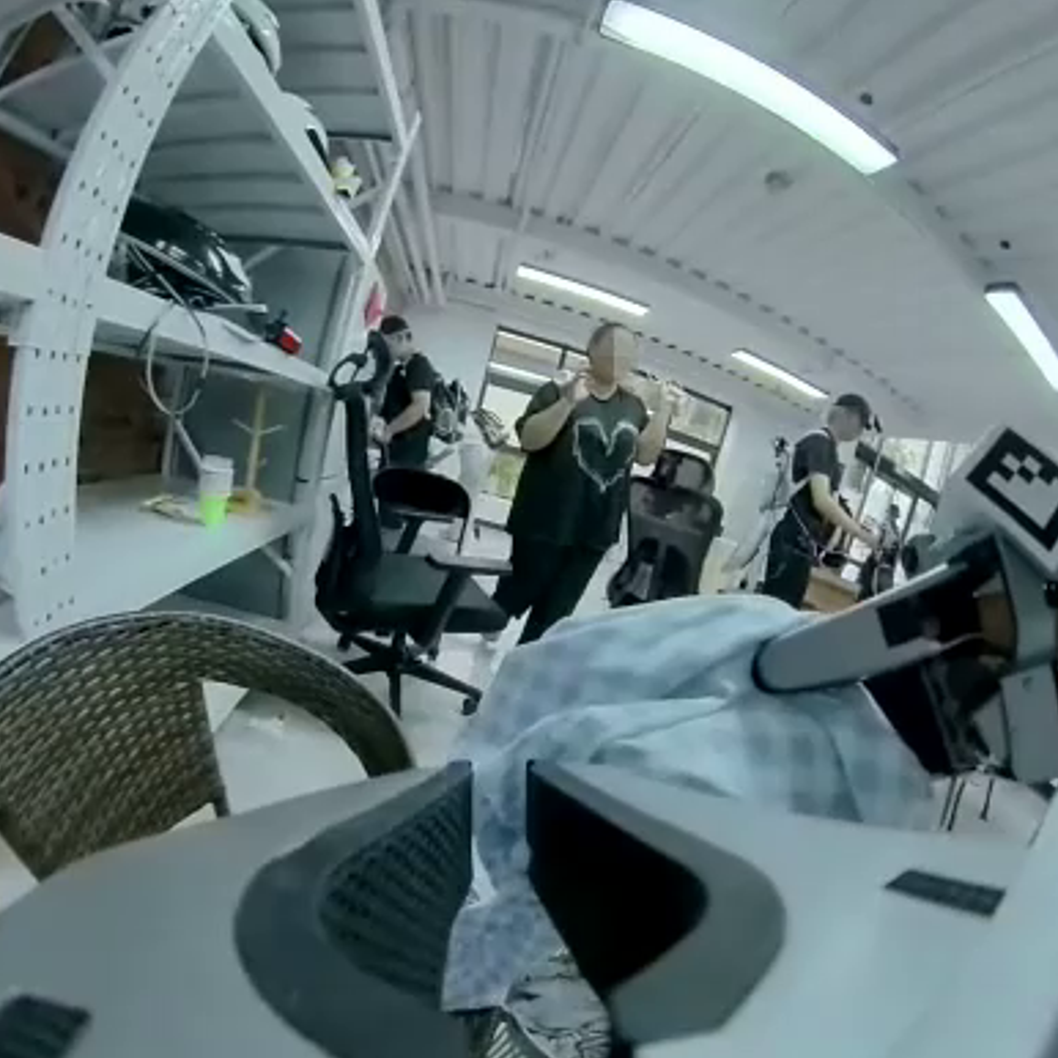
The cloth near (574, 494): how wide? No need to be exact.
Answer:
around 0.4 meters
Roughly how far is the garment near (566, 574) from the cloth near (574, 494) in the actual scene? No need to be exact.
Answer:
around 0.3 meters
